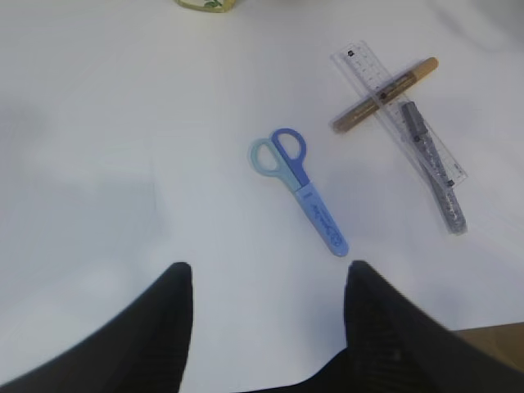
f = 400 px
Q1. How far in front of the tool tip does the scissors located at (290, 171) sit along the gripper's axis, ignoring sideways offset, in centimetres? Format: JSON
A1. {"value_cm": 22.8}

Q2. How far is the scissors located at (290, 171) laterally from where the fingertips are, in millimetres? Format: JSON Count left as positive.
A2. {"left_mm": -20}

